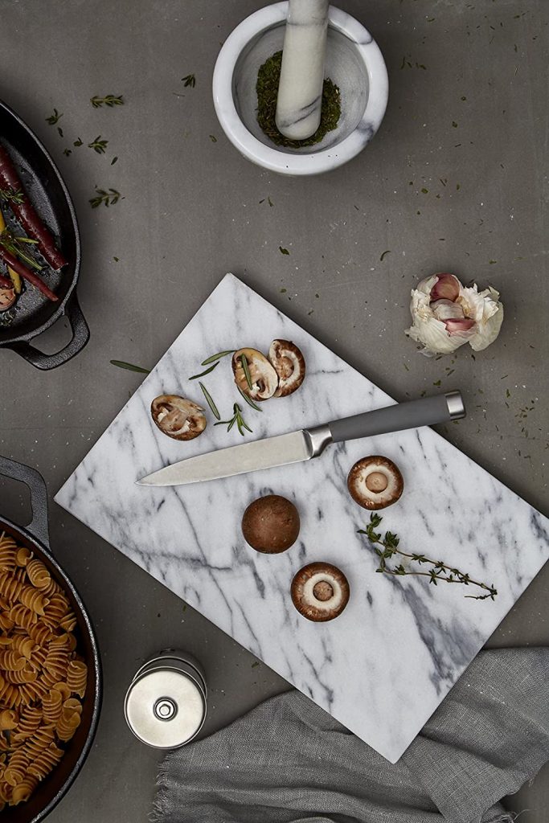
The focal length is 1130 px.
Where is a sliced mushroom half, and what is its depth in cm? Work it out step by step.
Location: (287, 366)
Edge pixels: (283, 340), (290, 393)
Span in pixels = √((290 - 283)² + (393 - 340)²) = 53 px
True span ≈ 3.9 cm
Distance from the camera = focal length × true span / span in pixels = 1130 × 3.9 / 53 = 83.2 cm
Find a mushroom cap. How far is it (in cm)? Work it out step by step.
Location: (320, 591)
Edge pixels: (315, 562), (324, 620)
Span in pixels = √((324 - 315)² + (620 - 562)²) = 59 px
True span ≈ 4.1 cm
Distance from the camera = focal length × true span / span in pixels = 1130 × 4.1 / 59 = 78.5 cm
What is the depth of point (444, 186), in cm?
84.3
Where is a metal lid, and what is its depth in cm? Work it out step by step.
Location: (165, 709)
Edge pixels: (129, 687), (199, 729)
Span in pixels = √((199 - 129)² + (729 - 687)²) = 82 px
True span ≈ 5.7 cm
Distance from the camera = focal length × true span / span in pixels = 1130 × 5.7 / 82 = 78.5 cm
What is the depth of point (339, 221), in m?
0.842
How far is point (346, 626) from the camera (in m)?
0.816
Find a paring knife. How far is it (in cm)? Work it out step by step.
Location: (308, 440)
Edge pixels: (137, 482), (460, 401)
Span in pixels = √((460 - 137)² + (482 - 401)²) = 333 px
True span ≈ 23.7 cm
Distance from the camera = focal length × true span / span in pixels = 1130 × 23.7 / 333 = 80.4 cm
